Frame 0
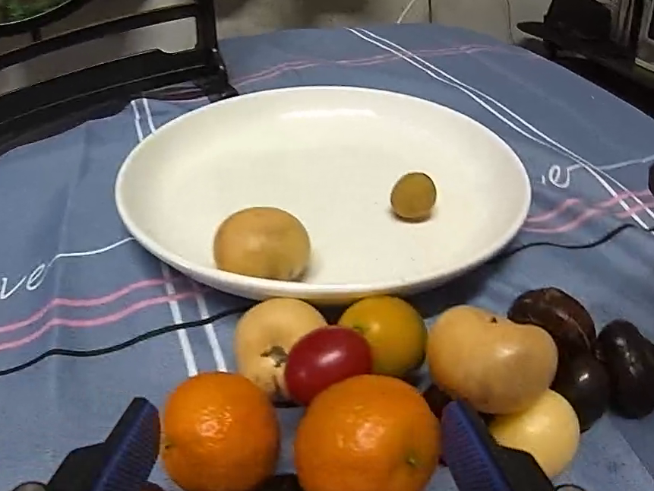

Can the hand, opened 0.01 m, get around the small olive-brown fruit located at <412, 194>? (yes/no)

No.

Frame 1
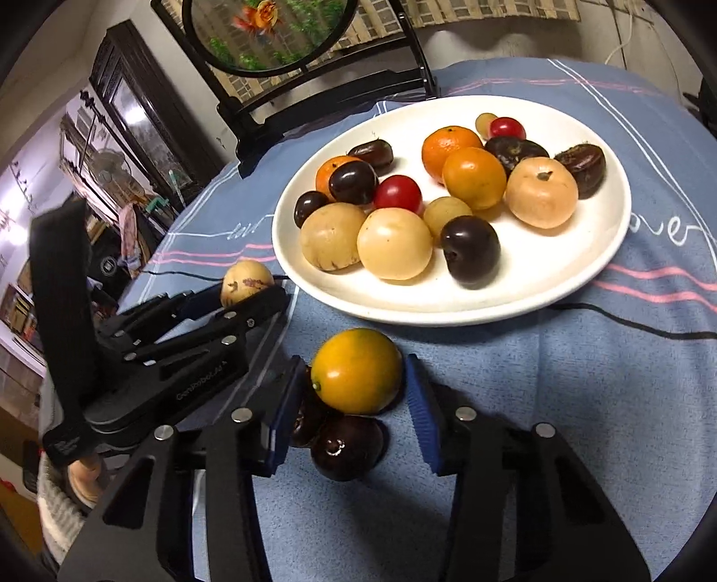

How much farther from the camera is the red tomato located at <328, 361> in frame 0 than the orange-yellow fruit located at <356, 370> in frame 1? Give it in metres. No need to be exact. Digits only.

0.05

